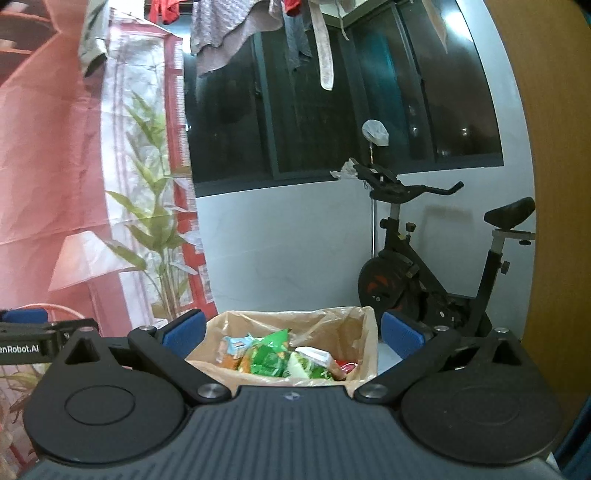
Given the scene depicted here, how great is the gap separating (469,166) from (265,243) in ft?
3.859

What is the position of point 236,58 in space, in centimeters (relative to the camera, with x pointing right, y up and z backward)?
(-33.8, 113.4, -138.6)

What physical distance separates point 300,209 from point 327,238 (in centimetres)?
25.1

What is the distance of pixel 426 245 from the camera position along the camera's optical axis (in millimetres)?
1491

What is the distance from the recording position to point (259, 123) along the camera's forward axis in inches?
60.23

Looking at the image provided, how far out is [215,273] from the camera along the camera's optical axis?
1.283 m

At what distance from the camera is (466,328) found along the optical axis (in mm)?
1036

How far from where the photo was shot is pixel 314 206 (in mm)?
1575

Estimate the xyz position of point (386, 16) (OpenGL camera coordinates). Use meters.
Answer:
(0.659, 1.591, -1.351)

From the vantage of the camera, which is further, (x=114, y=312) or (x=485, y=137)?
(x=485, y=137)

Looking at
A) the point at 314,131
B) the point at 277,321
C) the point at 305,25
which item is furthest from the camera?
the point at 314,131

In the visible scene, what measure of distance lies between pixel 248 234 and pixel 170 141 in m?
0.646

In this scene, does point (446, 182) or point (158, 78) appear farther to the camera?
point (446, 182)

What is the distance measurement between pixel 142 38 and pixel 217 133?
0.777 m

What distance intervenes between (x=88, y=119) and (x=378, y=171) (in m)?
1.338

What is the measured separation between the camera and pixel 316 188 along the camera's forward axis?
1585 millimetres

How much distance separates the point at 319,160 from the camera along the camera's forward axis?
1726 mm

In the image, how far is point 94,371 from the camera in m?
0.052

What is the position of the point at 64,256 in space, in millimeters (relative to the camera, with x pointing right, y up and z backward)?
(-538, -31, -485)

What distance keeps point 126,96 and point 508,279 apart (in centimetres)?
171.4

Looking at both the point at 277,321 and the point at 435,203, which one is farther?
the point at 435,203

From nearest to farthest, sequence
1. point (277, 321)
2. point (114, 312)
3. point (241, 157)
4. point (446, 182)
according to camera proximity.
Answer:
point (277, 321) → point (114, 312) → point (446, 182) → point (241, 157)

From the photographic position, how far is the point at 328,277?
1.642 meters
